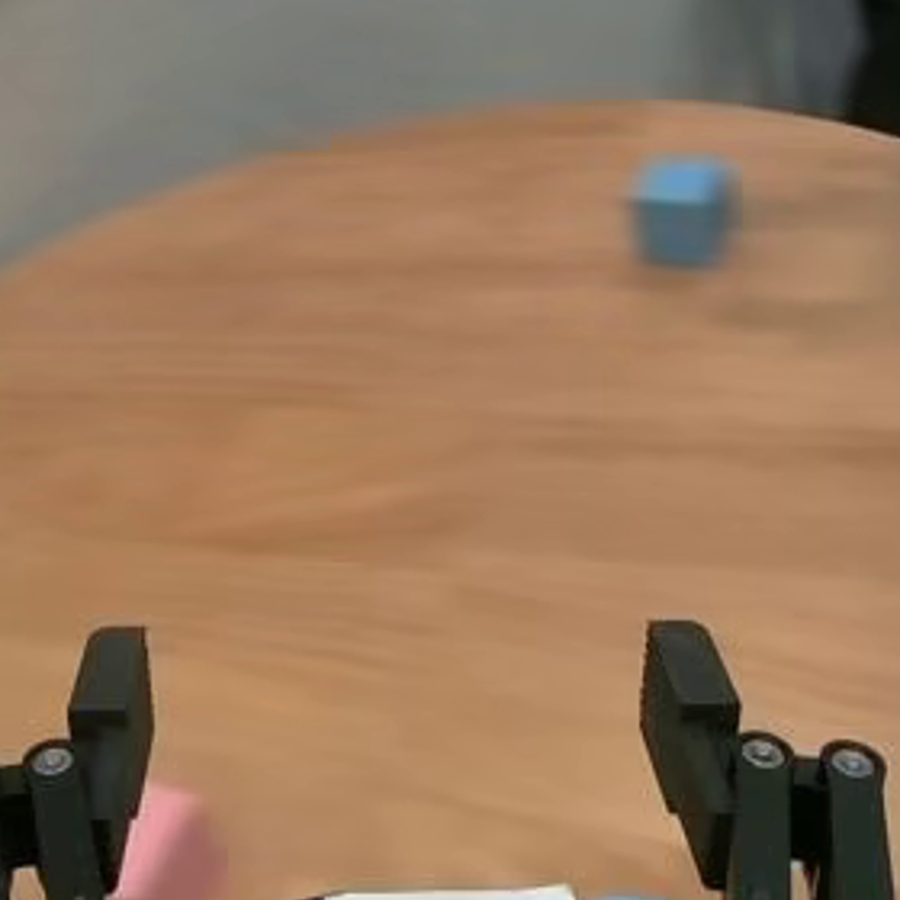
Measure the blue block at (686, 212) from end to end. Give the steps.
True span ≈ 4.1 cm
Edge pixels: (686, 159), (686, 265)
Apparent span = 265 − 159 = 106 px
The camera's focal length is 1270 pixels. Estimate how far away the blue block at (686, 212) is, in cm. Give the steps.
Distance from the camera = focal length × true span ÷ apparent span = 1270 × 4.1 ÷ 106 = 49.1 cm
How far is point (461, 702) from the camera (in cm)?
35.2
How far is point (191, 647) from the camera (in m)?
0.400
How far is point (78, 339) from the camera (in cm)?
57.7
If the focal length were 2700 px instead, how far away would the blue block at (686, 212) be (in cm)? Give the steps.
Distance from the camera = focal length × true span ÷ apparent span = 2700 × 4.1 ÷ 106 = 104.4 cm
